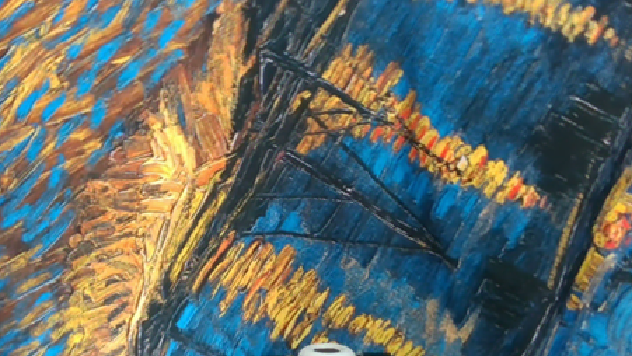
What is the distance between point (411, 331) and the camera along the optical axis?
1.272 ft

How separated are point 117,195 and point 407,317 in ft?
0.754

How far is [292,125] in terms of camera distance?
1.298ft

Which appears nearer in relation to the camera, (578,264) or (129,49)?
(578,264)

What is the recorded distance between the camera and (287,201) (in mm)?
397

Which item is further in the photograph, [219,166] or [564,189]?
[219,166]

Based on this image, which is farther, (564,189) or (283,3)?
(283,3)

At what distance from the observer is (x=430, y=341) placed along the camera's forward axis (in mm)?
386

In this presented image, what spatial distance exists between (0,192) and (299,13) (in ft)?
0.857

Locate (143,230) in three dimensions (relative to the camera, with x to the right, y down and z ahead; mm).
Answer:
(-125, 37, 410)

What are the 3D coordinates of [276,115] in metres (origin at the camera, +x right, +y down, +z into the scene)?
(-0.026, -0.047, 0.397)

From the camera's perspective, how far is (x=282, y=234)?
0.399 meters

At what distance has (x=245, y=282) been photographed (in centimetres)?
40.1

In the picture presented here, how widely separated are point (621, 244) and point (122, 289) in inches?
13.97

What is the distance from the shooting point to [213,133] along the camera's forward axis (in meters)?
0.403

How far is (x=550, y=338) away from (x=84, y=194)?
1.149 feet

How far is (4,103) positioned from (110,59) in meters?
0.089

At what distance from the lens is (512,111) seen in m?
0.371

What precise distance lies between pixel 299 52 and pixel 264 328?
0.200 m

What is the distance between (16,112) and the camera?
0.423 m

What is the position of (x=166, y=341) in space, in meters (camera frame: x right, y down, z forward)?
(-0.109, 0.119, 0.409)
